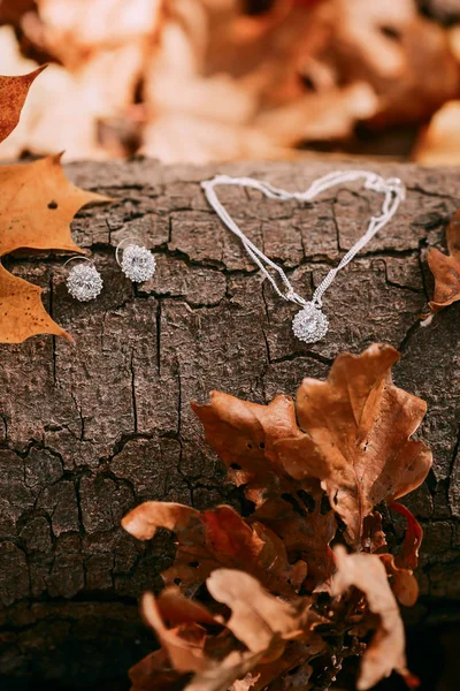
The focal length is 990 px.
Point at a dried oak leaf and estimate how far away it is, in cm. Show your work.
Pixel: (358, 437)
Endpoints: (358, 356), (358, 543)
Span in pixels = 543 - 356 = 187 px
True span ~ 4.9 cm
Distance = focal length * true span / span in pixels = 990 * 4.9 / 187 = 25.9 cm
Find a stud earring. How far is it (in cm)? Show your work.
Pixel: (84, 280)
Endpoints: (77, 256), (89, 301)
Span in pixels = sqrt((89 - 77)**2 + (301 - 256)**2) = 47 px
True span ~ 1.4 cm
Distance = focal length * true span / span in pixels = 990 * 1.4 / 47 = 29.5 cm
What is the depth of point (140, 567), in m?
0.284
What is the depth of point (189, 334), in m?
0.287
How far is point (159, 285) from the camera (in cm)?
29.1
